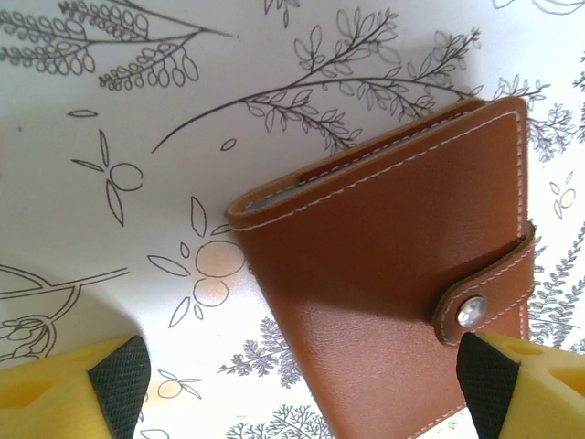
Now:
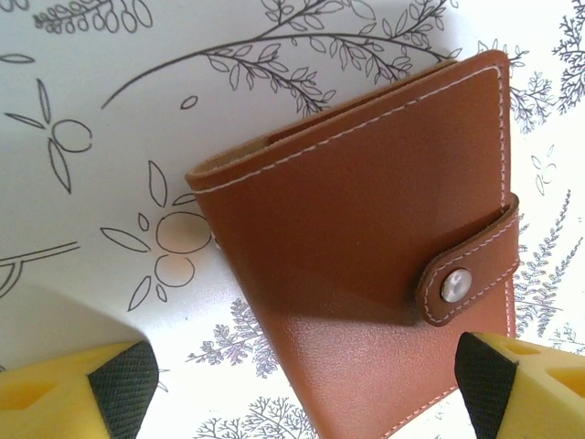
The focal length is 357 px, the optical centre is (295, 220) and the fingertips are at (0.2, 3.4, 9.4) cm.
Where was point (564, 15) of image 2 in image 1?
[583, 50]
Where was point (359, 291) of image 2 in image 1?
[380, 316]
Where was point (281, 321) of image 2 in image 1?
[305, 339]
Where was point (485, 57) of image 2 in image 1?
[505, 104]
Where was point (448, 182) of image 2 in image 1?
[466, 217]
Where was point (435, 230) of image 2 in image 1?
[453, 260]
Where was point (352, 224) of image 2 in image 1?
[375, 257]
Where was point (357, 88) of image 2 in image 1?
[382, 126]
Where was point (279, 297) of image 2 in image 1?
[304, 318]
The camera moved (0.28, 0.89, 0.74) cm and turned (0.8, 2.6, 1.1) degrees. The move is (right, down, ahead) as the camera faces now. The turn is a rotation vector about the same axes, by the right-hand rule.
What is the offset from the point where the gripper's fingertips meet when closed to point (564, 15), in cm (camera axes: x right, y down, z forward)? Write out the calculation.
Same point in image 1: (583, 50)
Lens distortion: small
Corrected for the turn = (583, 50) rotated by (-0.8, -2.6, -1.1) degrees = (552, 57)
Shift in y = 57 - 15 = 42 px
Pixels from centre = 57 - 220 = -163 px
Depth = (focal length × move down - pixels from centre × move ahead) / shift = (357 × 0.89 - (-163) × 0.74) / 42 = (317.73 - (-120.62)) / 42 = 438.35 / 42 = 10.4 cm
Right of the camera = (x - centre x) × depth / focal length = (564 - 295) × 10.4 / 357 = 7.8 cm
Down from the camera = (y - centre y) × depth / focal length = (15 - 220) × 10.4 / 357 = -6.0 cm
Offset = (right, down, depth) - fingertips = (7.8, -6.0, 10.4) - (0.2, 3.4, 9.4) = (7.6, -9.4, 1.0) cm
Would closing now pinch that exact spot? no
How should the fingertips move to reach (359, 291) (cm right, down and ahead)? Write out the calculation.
Same point in image 1: (380, 316)
Lens distortion: small
Corrected for the turn = (380, 316) rotated by (-0.8, -2.6, -1.1) degrees = (365, 319)
Shift in y = 319 - 291 = 28 px
Pixels from centre = 319 - 220 = 99 px
Depth = (focal length × move down - pixels from centre × move ahead) / shift = (357 × 0.89 - 99 × 0.74) / 28 = (317.73 - 73.26) / 28 = 244.47 / 28 = 8.7 cm
Right of the camera = (x - centre x) × depth / focal length = (359 - 295) × 8.7 / 357 = 1.6 cm
Down from the camera = (y - centre y) × depth / focal length = (291 - 220) × 8.7 / 357 = 1.7 cm
Offset = (right, down, depth) - fingertips = (1.6, 1.7, 8.7) - (0.2, 3.4, 9.4) = (1.4, -1.7, -0.7) cm
Would closing now pinch that exact spot? maybe
